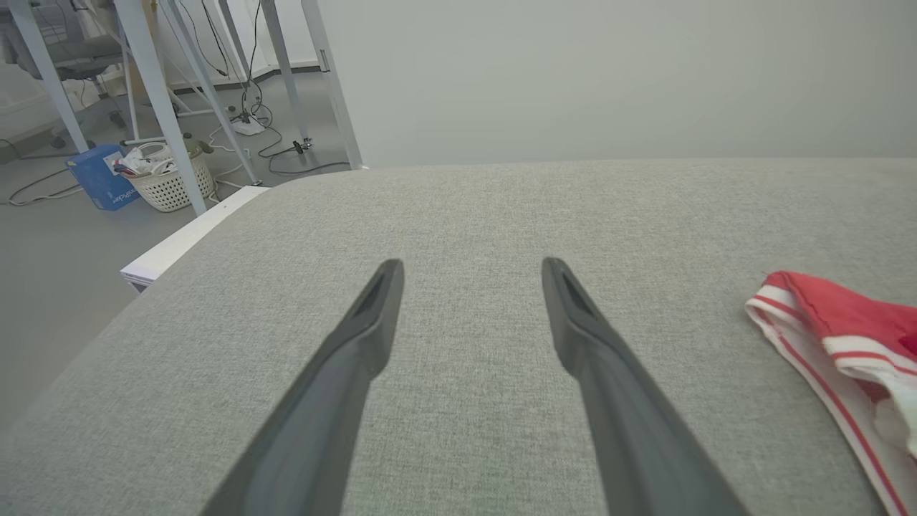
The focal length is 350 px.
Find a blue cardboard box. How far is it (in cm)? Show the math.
Position in the image: (100, 178)
Opposite edges: (90, 148), (119, 209)
Span in pixels = sqrt((119 - 90)**2 + (209 - 148)**2) = 68 px
Actual span ~ 22.8 cm
Distance from the camera = focal length * actual span / span in pixels = 350 * 22.8 / 68 = 117.4 cm
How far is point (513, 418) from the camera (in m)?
0.169
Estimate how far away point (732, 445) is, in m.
0.147
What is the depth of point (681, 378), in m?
0.172
